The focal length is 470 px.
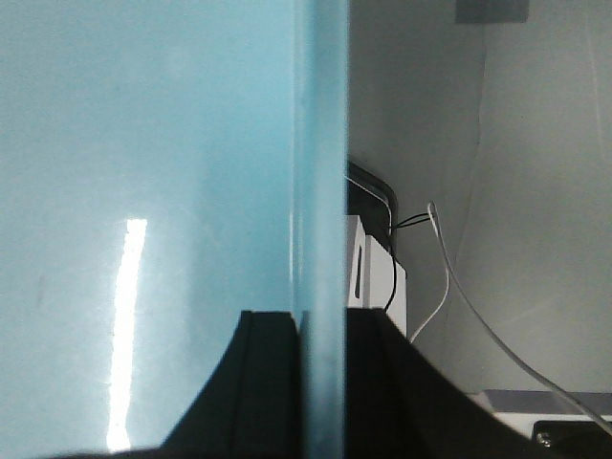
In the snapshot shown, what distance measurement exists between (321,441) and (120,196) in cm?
10.9

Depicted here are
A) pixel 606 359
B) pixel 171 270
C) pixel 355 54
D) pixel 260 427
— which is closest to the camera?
pixel 260 427

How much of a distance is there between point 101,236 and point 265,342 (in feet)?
0.279

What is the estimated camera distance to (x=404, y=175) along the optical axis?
100.4 centimetres

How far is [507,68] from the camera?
3.201 feet

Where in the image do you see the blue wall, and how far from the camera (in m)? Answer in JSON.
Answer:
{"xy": [143, 191], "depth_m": 0.156}

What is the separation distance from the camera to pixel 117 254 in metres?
0.157

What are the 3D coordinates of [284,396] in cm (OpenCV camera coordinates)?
(-0.3, 3.1, 8.1)

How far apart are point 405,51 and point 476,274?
657 mm

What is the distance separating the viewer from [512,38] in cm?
102.0

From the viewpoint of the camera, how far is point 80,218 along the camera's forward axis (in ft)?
0.514

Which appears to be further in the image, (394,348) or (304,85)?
(304,85)

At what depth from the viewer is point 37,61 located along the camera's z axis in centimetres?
15.9

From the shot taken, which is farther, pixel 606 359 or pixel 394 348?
pixel 606 359

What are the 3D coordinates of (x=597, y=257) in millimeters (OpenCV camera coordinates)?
(649, 96, 1059)

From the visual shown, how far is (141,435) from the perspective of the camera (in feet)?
0.561

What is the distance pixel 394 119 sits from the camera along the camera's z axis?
40.19 inches

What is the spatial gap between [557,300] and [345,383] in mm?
1068
